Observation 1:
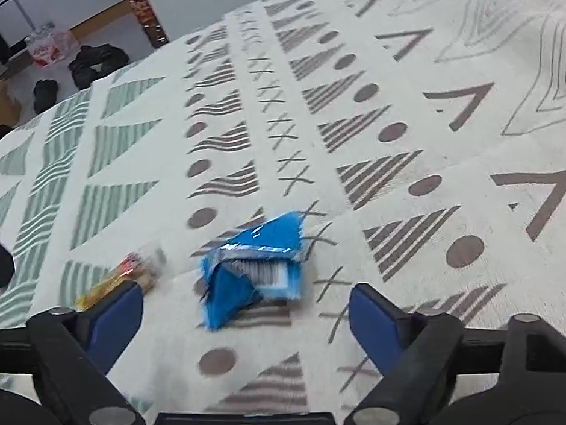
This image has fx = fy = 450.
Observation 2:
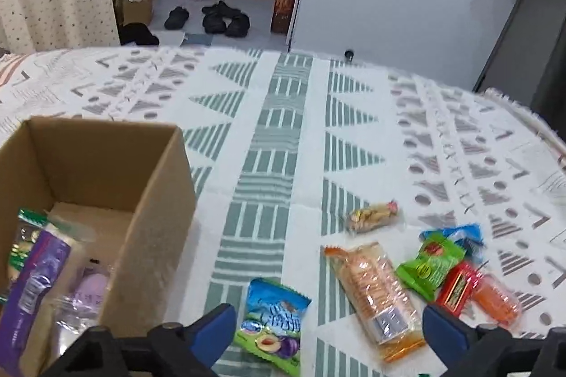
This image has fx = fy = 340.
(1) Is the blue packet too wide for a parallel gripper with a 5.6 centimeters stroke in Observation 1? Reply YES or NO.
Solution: NO
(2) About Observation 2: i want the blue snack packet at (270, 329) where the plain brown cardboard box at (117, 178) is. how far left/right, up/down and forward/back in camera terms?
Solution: 13.1 centimeters left, 10.3 centimeters up, 2.2 centimeters forward
